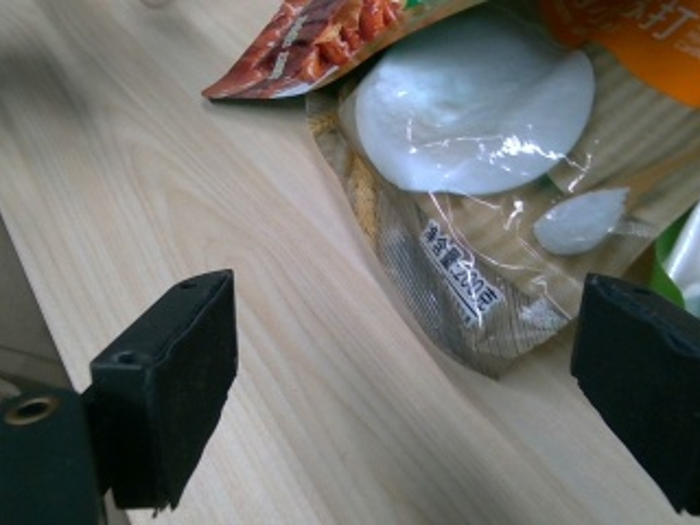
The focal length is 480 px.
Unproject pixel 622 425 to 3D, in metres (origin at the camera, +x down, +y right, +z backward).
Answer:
(0.028, 0.047, -0.080)

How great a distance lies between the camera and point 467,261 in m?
0.14

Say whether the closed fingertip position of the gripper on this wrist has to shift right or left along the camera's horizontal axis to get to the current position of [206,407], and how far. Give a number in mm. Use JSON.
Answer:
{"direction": "left", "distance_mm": 35}

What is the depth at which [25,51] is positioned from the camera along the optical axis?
30.7 centimetres

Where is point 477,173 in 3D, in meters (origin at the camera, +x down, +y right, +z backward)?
(-0.028, 0.040, -0.148)

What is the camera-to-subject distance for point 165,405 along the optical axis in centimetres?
6.6

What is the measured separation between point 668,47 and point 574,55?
0.03m

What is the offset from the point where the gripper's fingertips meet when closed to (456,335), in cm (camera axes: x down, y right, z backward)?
(1.5, 2.1, -2.9)

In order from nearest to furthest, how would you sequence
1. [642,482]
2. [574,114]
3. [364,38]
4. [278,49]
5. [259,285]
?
[642,482], [574,114], [259,285], [364,38], [278,49]

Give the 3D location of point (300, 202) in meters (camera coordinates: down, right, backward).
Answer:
(-0.025, -0.020, -0.200)

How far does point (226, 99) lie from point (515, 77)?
14.8 centimetres

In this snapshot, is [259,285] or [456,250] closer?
[456,250]

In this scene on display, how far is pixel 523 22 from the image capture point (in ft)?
0.55

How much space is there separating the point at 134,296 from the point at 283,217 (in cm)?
6.6

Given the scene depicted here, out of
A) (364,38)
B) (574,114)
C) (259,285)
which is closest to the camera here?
(574,114)

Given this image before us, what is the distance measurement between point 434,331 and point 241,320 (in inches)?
2.77

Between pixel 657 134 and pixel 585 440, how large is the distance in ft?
0.30

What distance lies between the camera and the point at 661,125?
0.14 meters

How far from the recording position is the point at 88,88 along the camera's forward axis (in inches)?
10.78

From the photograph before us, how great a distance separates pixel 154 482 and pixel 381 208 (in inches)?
4.81

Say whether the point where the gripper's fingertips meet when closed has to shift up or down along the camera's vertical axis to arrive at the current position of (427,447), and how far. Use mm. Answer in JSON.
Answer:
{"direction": "down", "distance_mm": 48}

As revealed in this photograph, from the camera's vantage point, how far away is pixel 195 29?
28.7cm

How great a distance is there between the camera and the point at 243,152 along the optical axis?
223 mm

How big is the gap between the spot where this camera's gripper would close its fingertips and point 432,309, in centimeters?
4.0

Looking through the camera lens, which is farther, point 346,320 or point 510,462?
point 346,320

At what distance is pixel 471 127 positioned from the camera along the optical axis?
15.5cm

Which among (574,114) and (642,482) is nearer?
(642,482)
